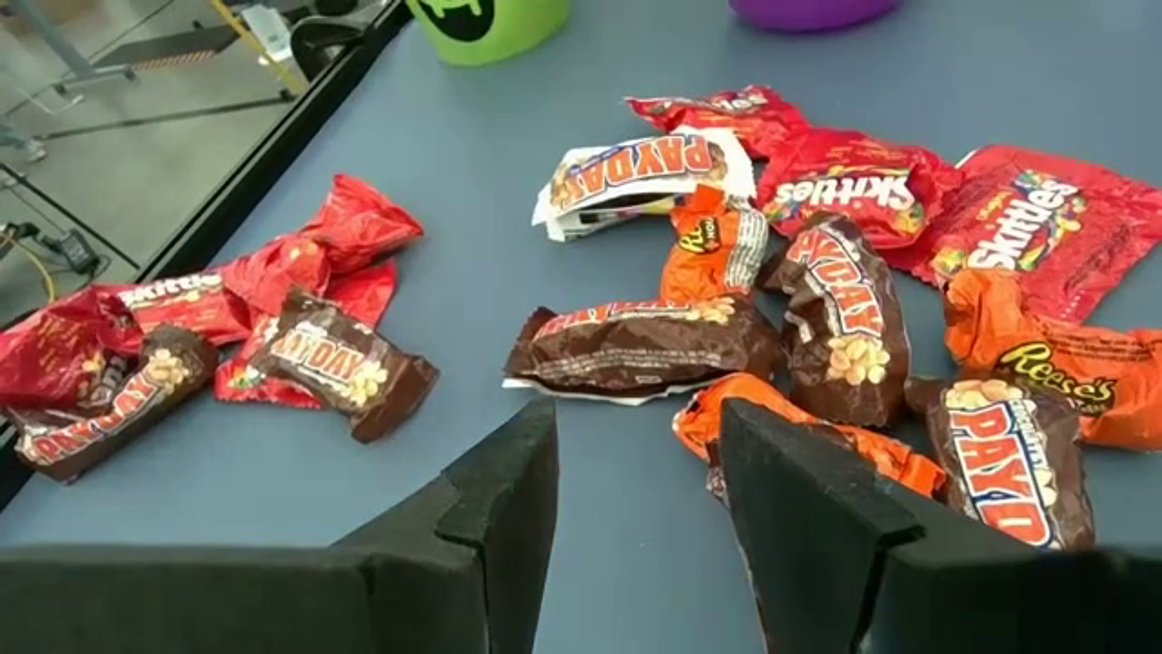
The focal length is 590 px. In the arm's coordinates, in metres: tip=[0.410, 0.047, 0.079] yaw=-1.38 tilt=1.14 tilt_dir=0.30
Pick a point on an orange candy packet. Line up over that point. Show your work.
Orange candy packet: at (719, 226)
Spot straight below the gripper: (690, 596)
Offset right in the picture ≈ 0.030 m
Offset up in the picture ≈ 0.126 m
Picture right, in the arm's axes = (cos(yaw), sin(yaw)) = (cos(-1.38), sin(-1.38)) = (0.190, -0.982)
Picture up, in the arm's axes = (-sin(yaw), cos(yaw)) = (0.982, 0.190)
Move = offset right · picture right + offset up · picture up = 0.030 · (0.190, -0.982) + 0.126 · (0.982, 0.190) = (0.129, -0.006) m
Target = tip + move = (0.410, 0.047) + (0.129, -0.006) = (0.539, 0.041) m
Length of the move = √(0.129² + (-0.006)²) = 0.129 m
Already lined up (within 0.02 m)? 0.129 ≥ 0.02, so no
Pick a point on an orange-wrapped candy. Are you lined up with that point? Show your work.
Orange-wrapped candy: at (1095, 364)
Spot straight below the gripper: (690, 596)
Offset right in the picture ≈ 0.122 m
Offset up in the picture ≈ 0.045 m
Picture right, in the arm's axes = (cos(yaw), sin(yaw)) = (cos(-1.38), sin(-1.38)) = (0.190, -0.982)
Picture up, in the arm's axes = (-sin(yaw), cos(yaw)) = (0.982, 0.190)
Move = offset right · picture right + offset up · picture up = 0.122 · (0.190, -0.982) + 0.045 · (0.982, 0.190) = (0.067, -0.111) m
Target = tip + move = (0.410, 0.047) + (0.067, -0.111) = (0.477, -0.064) m
Length of the move = √(0.067² + (-0.111)²) = 0.130 m
Lined up (within 0.02 m)? 0.130 ≥ 0.02, so no
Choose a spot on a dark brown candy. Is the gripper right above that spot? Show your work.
Dark brown candy: at (324, 353)
Spot straight below the gripper: (690, 596)
Offset right in the picture ≈ -0.135 m
Offset up in the picture ≈ 0.101 m
Picture right, in the arm's axes = (cos(yaw), sin(yaw)) = (cos(-1.38), sin(-1.38)) = (0.190, -0.982)
Picture up, in the arm's axes = (-sin(yaw), cos(yaw)) = (0.982, 0.190)
Move = offset right · picture right + offset up · picture up = -0.135 · (0.190, -0.982) + 0.101 · (0.982, 0.190) = (0.074, 0.152) m
Target = tip + move = (0.410, 0.047) + (0.074, 0.152) = (0.484, 0.199) m
Length of the move = √(0.074² + 0.152²) = 0.169 m
Lined up (within 0.02 m)? 0.169 ≥ 0.02, so no
